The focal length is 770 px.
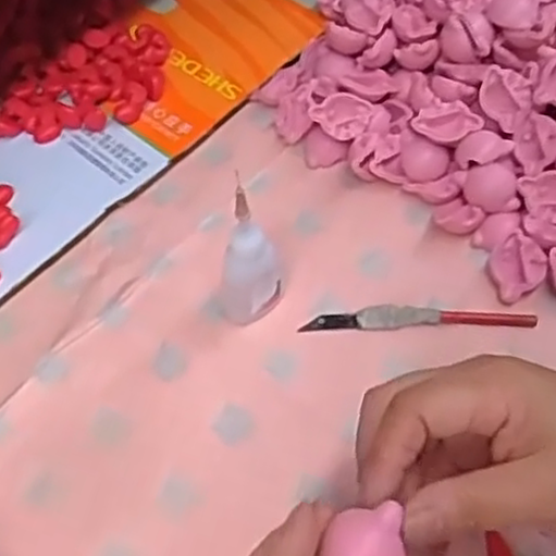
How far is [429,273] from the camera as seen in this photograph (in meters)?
0.428

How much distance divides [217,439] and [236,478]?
0.069ft

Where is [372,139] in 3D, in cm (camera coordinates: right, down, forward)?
(5.6, -8.2, 45.1)

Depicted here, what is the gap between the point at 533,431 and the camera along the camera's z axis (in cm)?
28.4

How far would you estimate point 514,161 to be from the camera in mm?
426

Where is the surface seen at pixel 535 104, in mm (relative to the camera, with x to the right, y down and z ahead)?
(141, -95, 414)

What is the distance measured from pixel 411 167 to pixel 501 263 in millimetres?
74

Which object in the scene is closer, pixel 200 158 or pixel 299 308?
pixel 299 308

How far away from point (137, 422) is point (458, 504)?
16.7 cm

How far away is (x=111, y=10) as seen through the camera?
51.3 centimetres

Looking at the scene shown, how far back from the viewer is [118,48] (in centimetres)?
49.2

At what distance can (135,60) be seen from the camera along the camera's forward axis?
19.30 inches

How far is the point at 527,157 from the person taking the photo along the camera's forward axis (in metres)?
0.424

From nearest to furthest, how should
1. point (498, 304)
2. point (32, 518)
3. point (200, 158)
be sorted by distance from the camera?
point (32, 518) < point (498, 304) < point (200, 158)

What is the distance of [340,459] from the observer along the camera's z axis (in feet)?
1.196

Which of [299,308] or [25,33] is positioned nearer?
[299,308]

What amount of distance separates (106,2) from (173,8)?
4.7 cm

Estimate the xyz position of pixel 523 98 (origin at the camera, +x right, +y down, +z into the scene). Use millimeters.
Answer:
(138, -100, 422)

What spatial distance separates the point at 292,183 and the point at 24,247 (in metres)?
0.157

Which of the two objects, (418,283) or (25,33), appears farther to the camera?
(25,33)

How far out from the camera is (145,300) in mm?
417

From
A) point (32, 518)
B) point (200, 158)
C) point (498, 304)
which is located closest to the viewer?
point (32, 518)

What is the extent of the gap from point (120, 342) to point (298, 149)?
158mm
